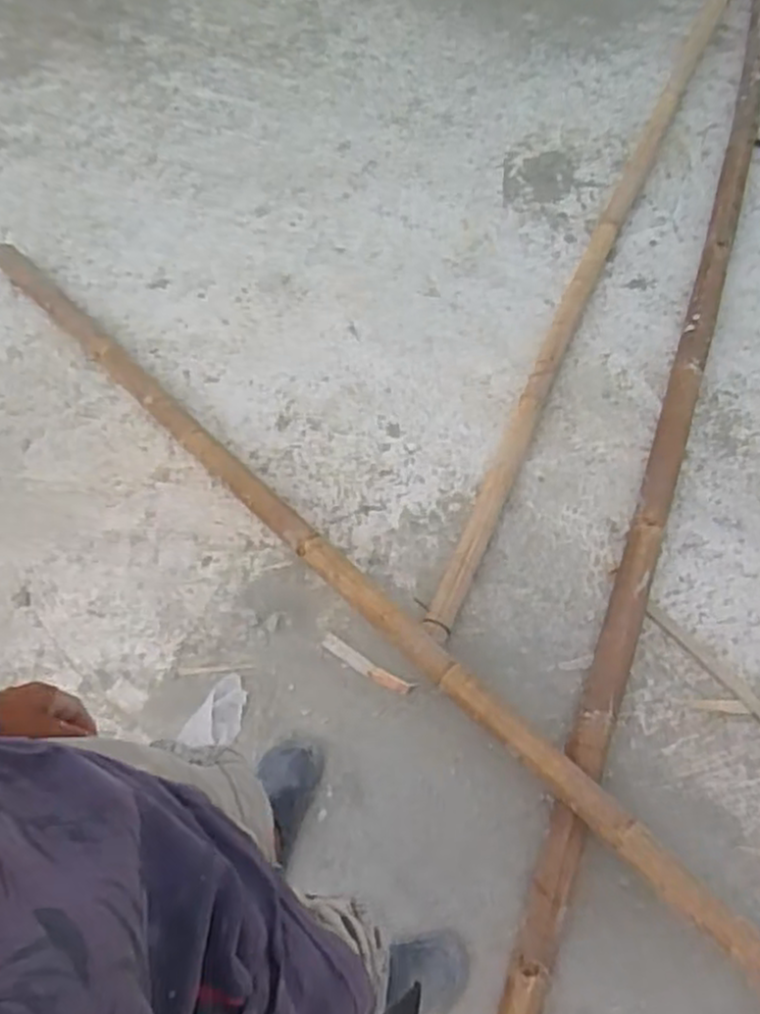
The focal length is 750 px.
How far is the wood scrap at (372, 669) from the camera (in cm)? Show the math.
Edge pixels: (323, 639), (409, 693)
Physical size ≈ 18.8 cm
Size in the image = √((409 - 323)² + (693 - 639)²) = 102 px
Distance from the camera = focal length · physical size / size in the image = 750 · 18.8 / 102 = 138.2 cm
